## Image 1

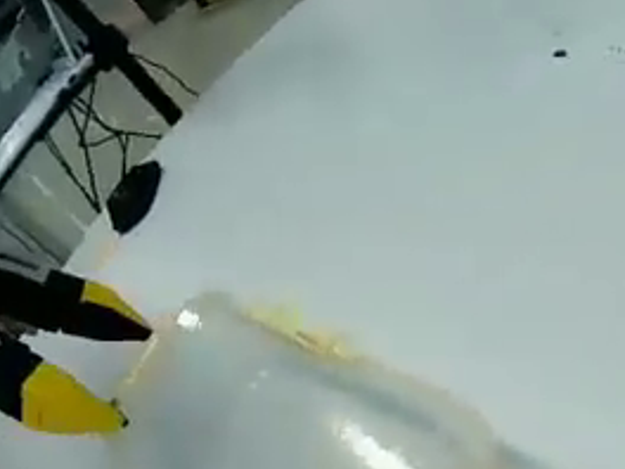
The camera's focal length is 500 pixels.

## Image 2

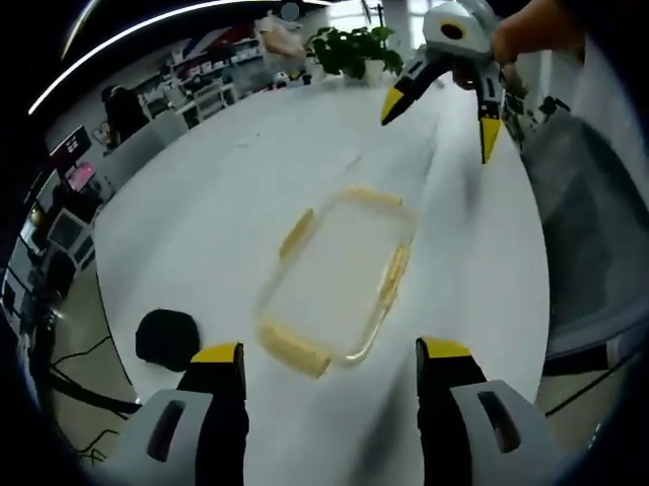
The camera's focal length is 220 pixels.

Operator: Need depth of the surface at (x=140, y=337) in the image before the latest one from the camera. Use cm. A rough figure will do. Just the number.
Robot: 27
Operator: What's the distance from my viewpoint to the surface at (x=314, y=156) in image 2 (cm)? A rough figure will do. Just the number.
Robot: 34
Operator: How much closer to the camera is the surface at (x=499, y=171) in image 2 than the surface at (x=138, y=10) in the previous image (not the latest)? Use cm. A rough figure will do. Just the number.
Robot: 361
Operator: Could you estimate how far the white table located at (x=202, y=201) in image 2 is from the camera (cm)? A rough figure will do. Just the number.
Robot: 32
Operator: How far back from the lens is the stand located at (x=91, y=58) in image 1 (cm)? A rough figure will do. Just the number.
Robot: 65
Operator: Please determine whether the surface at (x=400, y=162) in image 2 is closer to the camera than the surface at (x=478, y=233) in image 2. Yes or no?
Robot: no
